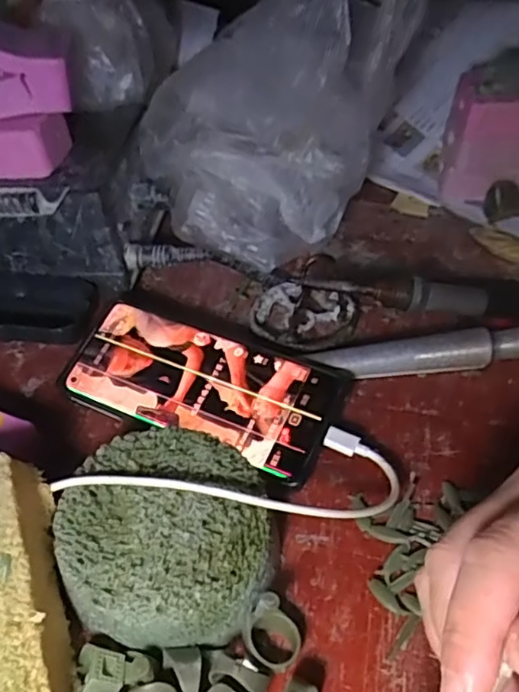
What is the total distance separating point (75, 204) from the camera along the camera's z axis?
0.385 metres

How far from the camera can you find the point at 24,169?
0.398 m

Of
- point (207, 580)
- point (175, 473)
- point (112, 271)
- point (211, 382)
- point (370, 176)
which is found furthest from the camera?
point (370, 176)

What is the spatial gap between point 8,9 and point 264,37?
210 mm

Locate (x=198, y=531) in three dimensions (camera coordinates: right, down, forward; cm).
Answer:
(-2.8, 8.4, 26.5)

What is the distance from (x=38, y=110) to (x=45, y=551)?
27.1 cm

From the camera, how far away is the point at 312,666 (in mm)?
262

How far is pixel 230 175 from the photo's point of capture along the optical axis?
441 mm

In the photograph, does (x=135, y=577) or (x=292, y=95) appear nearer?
(x=135, y=577)

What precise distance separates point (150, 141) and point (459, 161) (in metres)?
0.231

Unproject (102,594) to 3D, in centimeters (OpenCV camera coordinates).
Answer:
(-6.8, 10.8, 24.8)

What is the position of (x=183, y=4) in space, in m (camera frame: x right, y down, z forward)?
(-0.066, -0.274, 0.551)

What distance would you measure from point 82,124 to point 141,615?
13.07 inches

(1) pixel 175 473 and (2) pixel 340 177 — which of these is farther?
(2) pixel 340 177

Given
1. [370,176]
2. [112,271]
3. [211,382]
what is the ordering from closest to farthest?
[211,382] < [112,271] < [370,176]

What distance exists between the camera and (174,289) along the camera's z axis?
1.488 feet

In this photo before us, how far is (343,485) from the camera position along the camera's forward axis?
336mm

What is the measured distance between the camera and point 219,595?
0.821 feet

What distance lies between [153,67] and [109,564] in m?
0.368

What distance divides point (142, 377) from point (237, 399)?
0.061m

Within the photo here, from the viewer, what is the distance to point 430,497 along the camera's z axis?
1.081 feet

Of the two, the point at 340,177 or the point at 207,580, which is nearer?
the point at 207,580

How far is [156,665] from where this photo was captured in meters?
0.252
